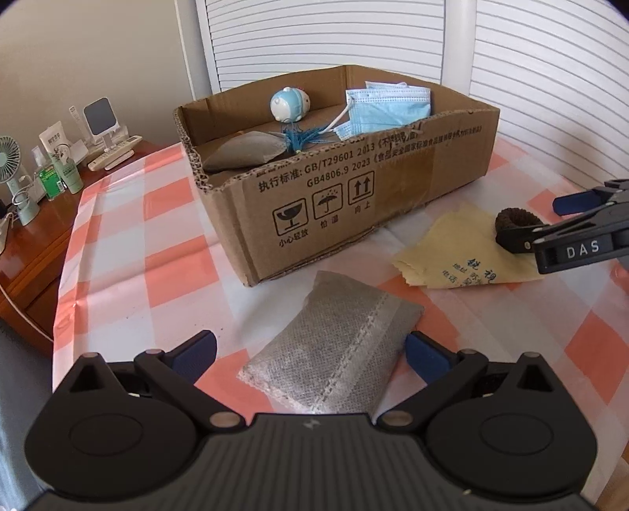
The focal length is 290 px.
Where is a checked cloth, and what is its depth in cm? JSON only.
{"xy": [130, 252], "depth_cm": 22.0}
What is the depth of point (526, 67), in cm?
27.6
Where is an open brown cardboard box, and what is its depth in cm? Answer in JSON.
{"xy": [354, 204], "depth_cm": 18.2}
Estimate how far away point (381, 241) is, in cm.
20.7
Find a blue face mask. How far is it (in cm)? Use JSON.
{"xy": [387, 106], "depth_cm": 25.7}
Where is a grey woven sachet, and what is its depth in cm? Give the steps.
Position in the image: (334, 346)
Endpoints: (286, 326), (392, 375)
Apparent size = √((392 − 286)² + (375 − 326)²) = 117 px
Physical size ≈ 5.8 cm
Depth = focal length × physical size / apparent size = 290 × 5.8 / 117 = 14.4 cm
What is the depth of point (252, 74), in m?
0.690
